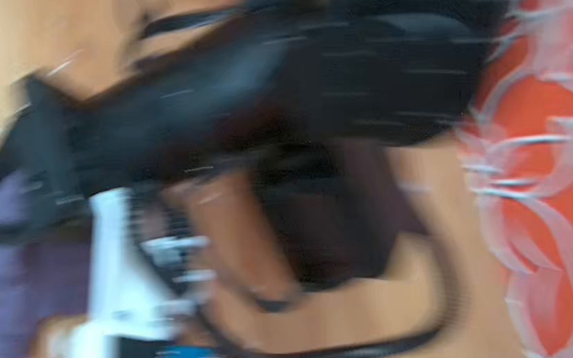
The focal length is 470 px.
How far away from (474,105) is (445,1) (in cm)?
3.2

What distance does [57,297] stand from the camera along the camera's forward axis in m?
0.262

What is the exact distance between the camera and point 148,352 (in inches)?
7.79

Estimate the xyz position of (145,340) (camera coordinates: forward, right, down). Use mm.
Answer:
(197, -62, 66)

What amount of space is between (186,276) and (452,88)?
120 mm

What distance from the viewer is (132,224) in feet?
0.644

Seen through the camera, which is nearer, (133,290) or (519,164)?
(133,290)

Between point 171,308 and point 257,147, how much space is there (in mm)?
76

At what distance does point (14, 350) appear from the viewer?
24.0 cm

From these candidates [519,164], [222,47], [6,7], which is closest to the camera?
[222,47]

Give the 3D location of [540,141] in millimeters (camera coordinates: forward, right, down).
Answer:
(695, 297, -46)

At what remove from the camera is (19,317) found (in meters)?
0.242

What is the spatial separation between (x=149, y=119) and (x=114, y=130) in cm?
1.7

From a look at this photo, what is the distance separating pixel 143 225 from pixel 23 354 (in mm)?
128

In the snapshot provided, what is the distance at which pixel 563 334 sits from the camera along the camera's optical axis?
26.11 inches

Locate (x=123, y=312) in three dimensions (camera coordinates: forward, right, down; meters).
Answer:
(0.196, -0.071, 0.055)

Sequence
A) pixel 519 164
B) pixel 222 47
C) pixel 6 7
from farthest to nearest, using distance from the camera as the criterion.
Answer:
1. pixel 519 164
2. pixel 6 7
3. pixel 222 47

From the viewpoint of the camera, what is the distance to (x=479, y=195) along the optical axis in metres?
0.689

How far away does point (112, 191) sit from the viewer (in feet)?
0.656

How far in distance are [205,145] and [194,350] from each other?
87 mm

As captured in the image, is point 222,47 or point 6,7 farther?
point 6,7

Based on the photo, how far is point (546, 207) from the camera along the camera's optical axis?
0.683m

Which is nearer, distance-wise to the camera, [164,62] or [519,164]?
[164,62]
